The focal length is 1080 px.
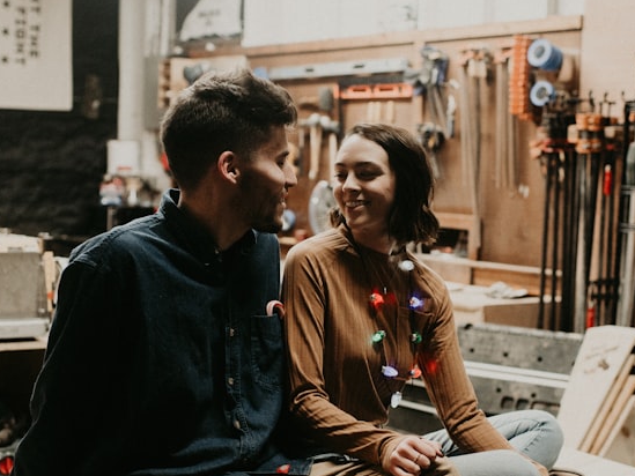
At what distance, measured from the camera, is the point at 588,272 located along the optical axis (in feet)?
14.7

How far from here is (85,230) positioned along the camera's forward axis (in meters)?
8.04

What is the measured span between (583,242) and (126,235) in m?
3.16

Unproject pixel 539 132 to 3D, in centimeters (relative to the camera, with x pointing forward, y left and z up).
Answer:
(471, -97, 46)

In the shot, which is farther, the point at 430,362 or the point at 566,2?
the point at 566,2

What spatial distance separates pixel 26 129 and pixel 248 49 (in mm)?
1899

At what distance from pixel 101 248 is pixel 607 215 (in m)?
3.25

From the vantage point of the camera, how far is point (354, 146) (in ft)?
7.29

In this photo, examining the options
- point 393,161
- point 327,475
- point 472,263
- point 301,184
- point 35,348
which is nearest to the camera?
point 327,475

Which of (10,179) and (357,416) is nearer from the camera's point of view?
(357,416)

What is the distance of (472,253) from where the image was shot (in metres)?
5.34

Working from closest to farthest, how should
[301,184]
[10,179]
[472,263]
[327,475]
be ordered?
[327,475] → [472,263] → [301,184] → [10,179]

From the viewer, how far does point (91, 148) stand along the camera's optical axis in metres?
8.07

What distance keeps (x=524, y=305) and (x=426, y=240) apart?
259cm

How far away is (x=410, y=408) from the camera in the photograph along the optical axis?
4260 mm

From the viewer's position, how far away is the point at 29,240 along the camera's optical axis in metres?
3.80

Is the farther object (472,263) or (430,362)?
(472,263)

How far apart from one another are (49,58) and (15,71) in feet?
0.89

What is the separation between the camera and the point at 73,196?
26.2 ft

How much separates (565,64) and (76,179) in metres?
4.27

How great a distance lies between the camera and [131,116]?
822cm

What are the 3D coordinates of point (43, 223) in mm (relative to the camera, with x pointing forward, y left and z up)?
(7812, 1981, 103)

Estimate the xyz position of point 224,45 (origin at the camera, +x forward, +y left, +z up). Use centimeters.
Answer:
(762, 65, 135)
